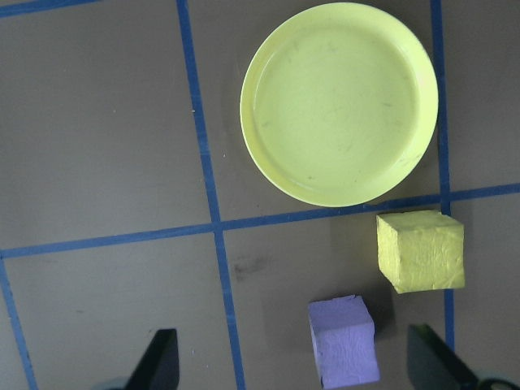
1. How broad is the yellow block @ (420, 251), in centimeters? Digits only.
8.3
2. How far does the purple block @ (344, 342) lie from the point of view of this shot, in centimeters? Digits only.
35.4
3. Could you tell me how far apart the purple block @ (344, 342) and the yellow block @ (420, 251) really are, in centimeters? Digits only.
11.0
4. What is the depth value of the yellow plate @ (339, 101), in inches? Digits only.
14.4
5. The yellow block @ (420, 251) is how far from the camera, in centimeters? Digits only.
33.5
